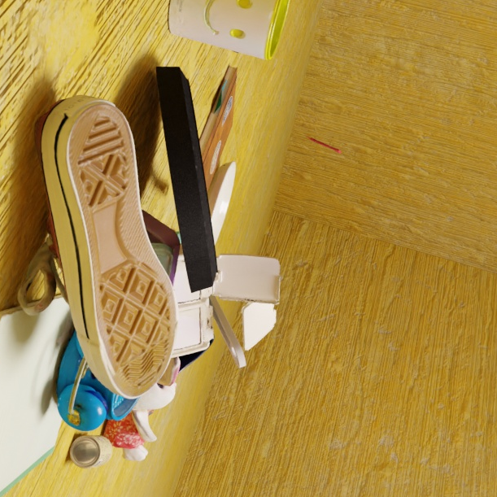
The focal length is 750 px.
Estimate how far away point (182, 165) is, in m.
0.795
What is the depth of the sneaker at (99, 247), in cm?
55.5
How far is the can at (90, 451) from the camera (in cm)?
91.0
